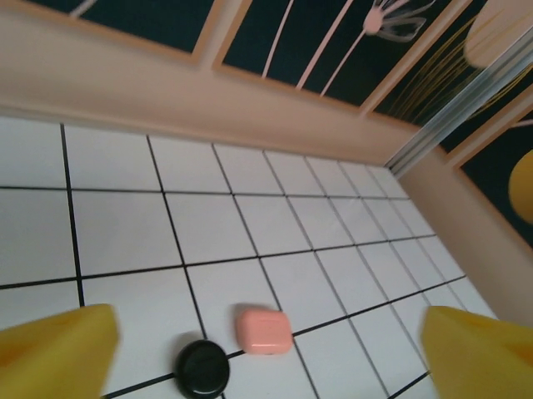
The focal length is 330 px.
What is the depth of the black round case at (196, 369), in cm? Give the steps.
Physical size ~ 4.7 cm
Endpoints: (174, 369), (229, 369)
Apparent size = 229 - 174 = 55 px
Depth = focal length * physical size / apparent size = 330 * 4.7 / 55 = 28.2 cm
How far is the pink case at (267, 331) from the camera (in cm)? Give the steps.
Physical size ~ 5.8 cm
Endpoints: (236, 331), (291, 331)
Apparent size = 291 - 236 = 55 px
Depth = focal length * physical size / apparent size = 330 * 5.8 / 55 = 34.8 cm
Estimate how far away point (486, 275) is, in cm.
70.8
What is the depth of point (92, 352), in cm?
8.0
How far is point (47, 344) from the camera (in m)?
0.069
